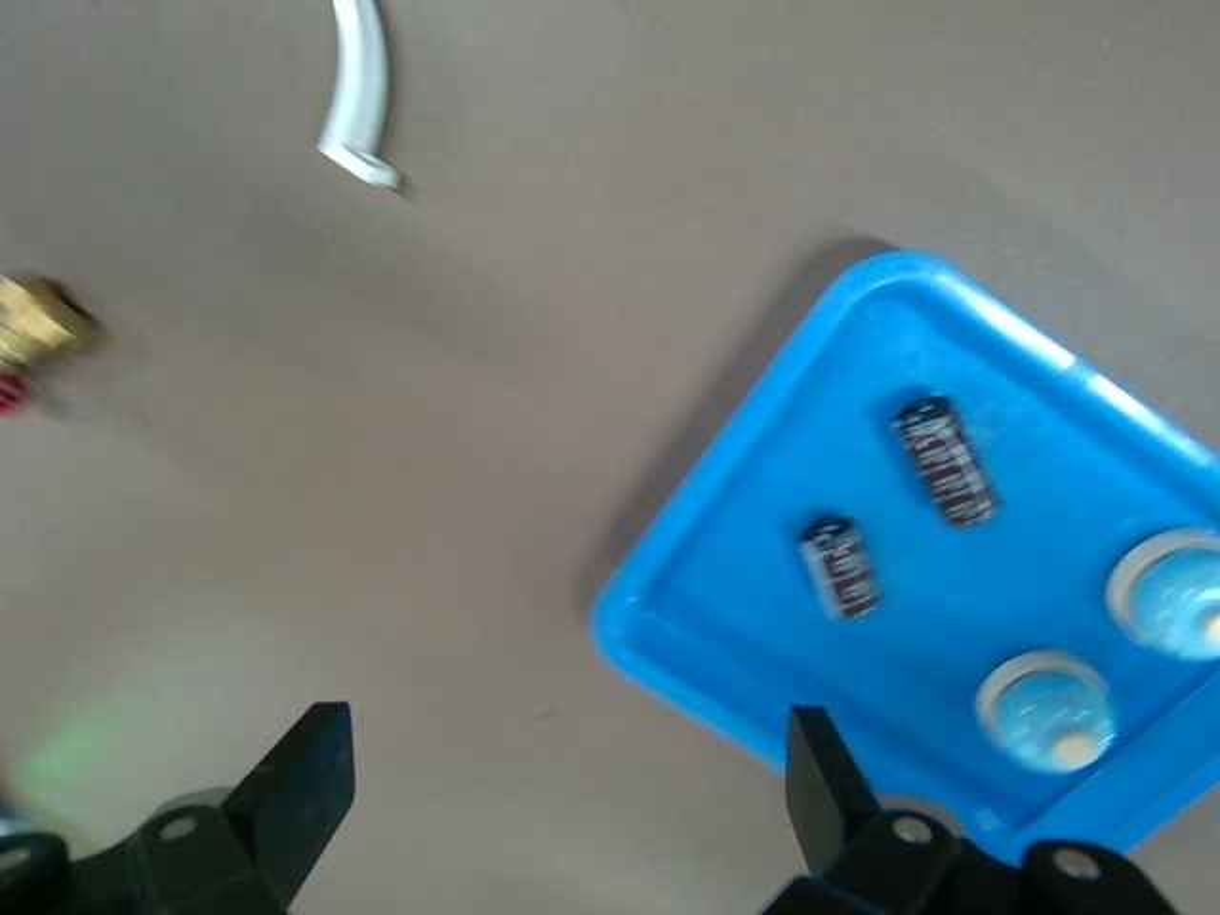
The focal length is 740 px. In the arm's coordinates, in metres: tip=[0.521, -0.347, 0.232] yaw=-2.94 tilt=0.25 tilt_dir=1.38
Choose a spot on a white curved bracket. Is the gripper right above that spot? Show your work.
White curved bracket: at (349, 142)
Spot straight below the gripper: (639, 439)
Error right in the image: about -0.130 m
Error up in the image: about 0.148 m
Image right, in the arm's axes = (cos(yaw), sin(yaw)) = (cos(-2.94), sin(-2.94)) = (-0.980, -0.200)
Image up, in the arm's axes = (-sin(yaw), cos(yaw)) = (0.200, -0.980)
Move = error right * image right + error up * image up = -0.130 * (-0.980, -0.200) + 0.148 * (0.200, -0.980) = (0.157, -0.119) m
New position = tip + move = (0.521, -0.347) + (0.157, -0.119) = (0.678, -0.466) m
Distance to move = sqrt(0.157^2 + (-0.119)^2) = 0.197 m
Lined up (within 0.02 m)? 0.197 >= 0.02, so no
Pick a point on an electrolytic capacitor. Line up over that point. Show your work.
Electrolytic capacitor: at (929, 427)
Spot straight below the gripper: (639, 439)
Error right in the image: about 0.138 m
Error up in the image: about 0.017 m
Image right, in the arm's axes = (cos(yaw), sin(yaw)) = (cos(-2.94), sin(-2.94)) = (-0.980, -0.200)
Image up, in the arm's axes = (-sin(yaw), cos(yaw)) = (0.200, -0.980)
Move = error right * image right + error up * image up = 0.138 * (-0.980, -0.200) + 0.017 * (0.200, -0.980) = (-0.132, -0.044) m
New position = tip + move = (0.521, -0.347) + (-0.132, -0.044) = (0.389, -0.391) m
Distance to move = sqrt((-0.132)^2 + (-0.044)^2) = 0.139 m
Lined up to begin with (within 0.02 m)? 0.139 >= 0.02, so no
